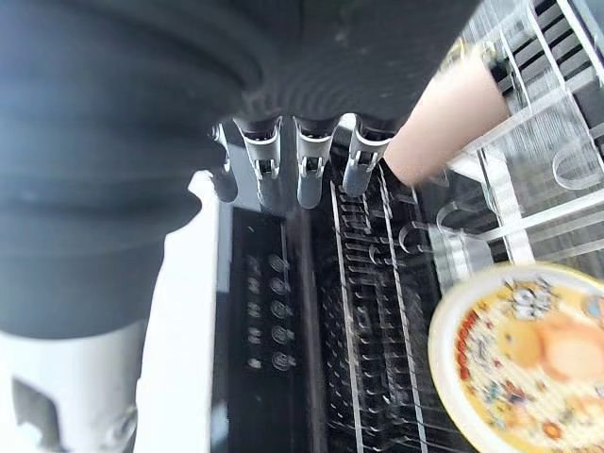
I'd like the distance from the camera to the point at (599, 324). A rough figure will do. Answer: 25 cm.
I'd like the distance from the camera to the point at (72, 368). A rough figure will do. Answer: 8 cm.
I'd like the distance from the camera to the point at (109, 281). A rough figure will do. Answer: 6 cm.
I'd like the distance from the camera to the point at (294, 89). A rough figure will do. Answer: 7 cm.
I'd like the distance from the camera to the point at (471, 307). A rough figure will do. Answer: 35 cm.
